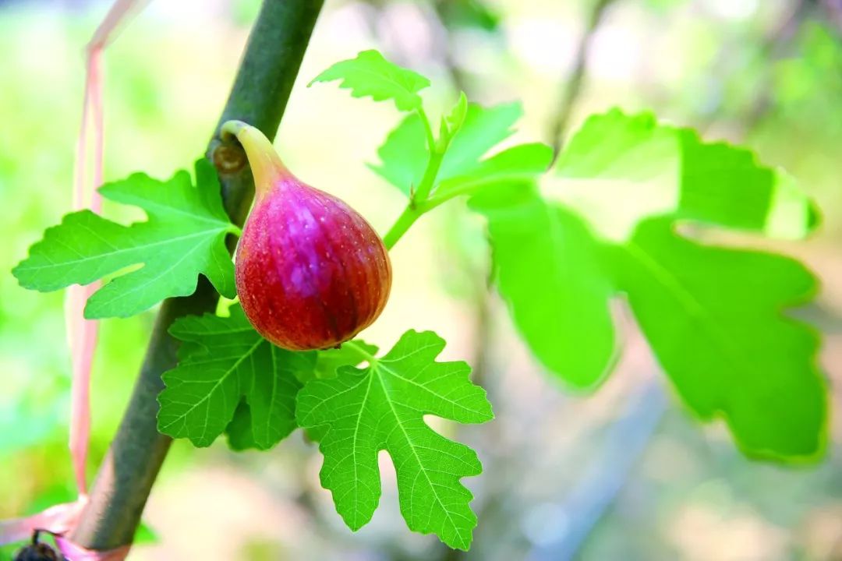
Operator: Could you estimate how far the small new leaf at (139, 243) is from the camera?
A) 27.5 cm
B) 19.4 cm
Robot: A
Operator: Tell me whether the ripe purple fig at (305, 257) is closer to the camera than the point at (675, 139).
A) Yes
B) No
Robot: A
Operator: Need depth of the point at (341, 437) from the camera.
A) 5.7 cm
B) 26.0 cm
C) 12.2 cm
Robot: B
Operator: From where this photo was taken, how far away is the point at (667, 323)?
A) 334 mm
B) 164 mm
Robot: A
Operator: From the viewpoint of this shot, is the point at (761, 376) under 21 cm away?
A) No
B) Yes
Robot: A
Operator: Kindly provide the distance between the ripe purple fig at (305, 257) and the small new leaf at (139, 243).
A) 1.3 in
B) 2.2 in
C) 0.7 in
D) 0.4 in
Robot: B
